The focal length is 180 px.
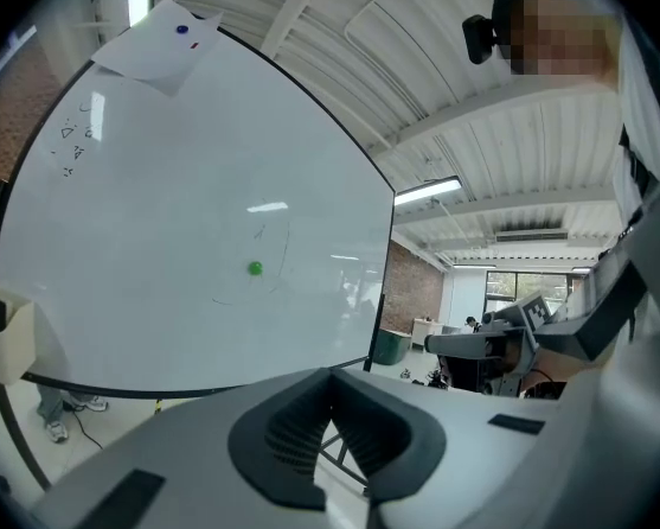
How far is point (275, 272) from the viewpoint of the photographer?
0.428 meters

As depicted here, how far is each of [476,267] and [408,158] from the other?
371.0 centimetres

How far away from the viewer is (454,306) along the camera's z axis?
420.9 centimetres

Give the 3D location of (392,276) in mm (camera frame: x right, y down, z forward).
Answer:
(1307, 252, 3576)

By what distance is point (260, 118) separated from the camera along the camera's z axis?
36.5 cm

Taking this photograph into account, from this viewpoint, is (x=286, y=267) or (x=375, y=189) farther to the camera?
(x=375, y=189)

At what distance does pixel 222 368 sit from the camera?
32.3cm

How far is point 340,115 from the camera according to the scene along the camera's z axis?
1.659m

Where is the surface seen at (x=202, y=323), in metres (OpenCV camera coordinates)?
(-0.257, 0.114, 0.301)

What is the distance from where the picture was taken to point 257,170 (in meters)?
0.378

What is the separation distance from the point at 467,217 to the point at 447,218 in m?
0.386

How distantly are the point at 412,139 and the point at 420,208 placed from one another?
71.46 inches

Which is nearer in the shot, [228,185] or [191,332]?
[191,332]

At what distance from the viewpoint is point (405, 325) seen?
3.893 m

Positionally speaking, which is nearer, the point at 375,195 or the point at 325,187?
the point at 325,187

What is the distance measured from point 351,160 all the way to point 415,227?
360.9 cm

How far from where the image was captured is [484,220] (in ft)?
8.858
